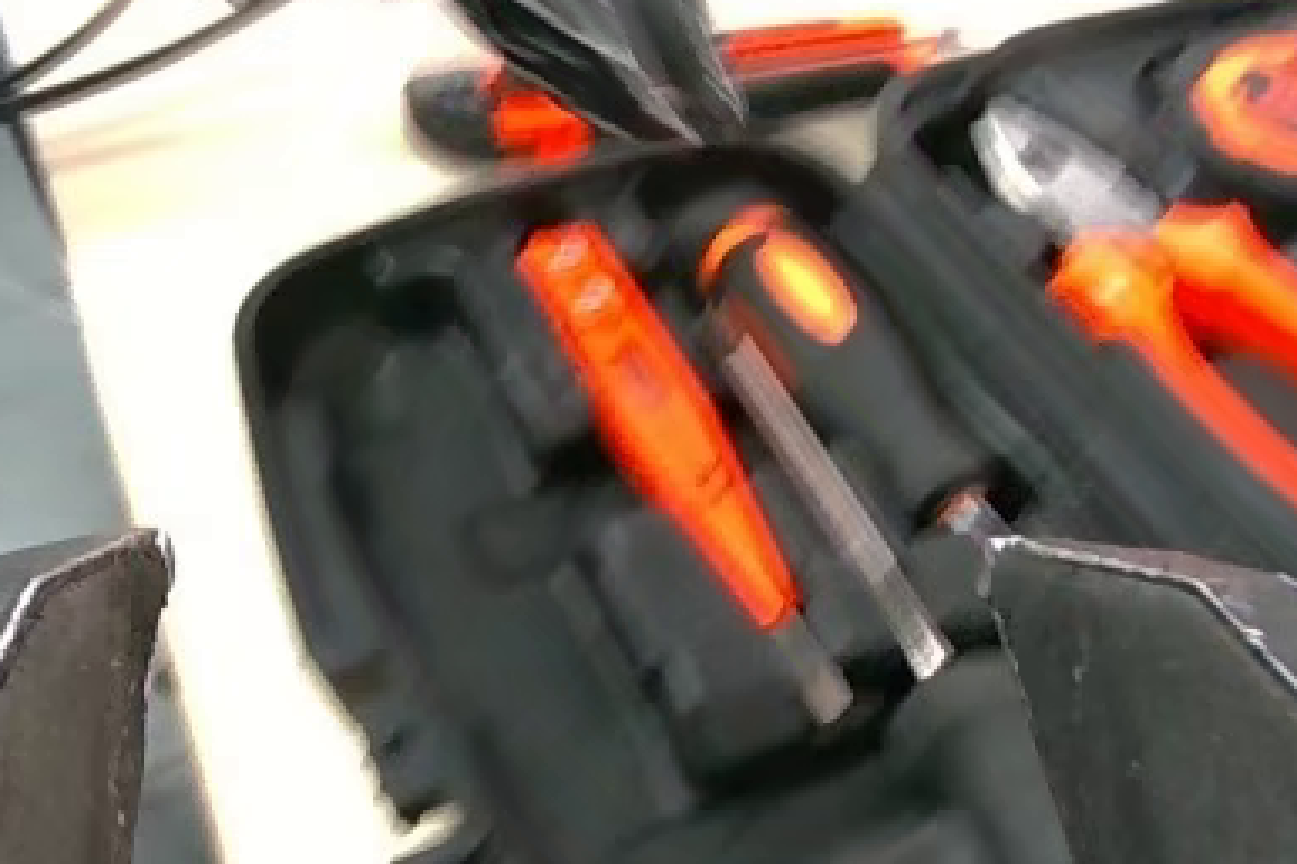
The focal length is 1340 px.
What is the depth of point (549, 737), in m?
0.232
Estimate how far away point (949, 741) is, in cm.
20.9
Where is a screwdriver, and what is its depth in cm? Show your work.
Position in the image: (660, 425)
Endpoints: (647, 498), (734, 448)
Size in pixels = √((734 − 647)² + (498 − 448)²) = 100 px
Actual size ≈ 2.0 cm
Depth = focal length × actual size / size in pixels = 1340 × 2.0 / 100 = 26.8 cm
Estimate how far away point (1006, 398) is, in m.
0.250
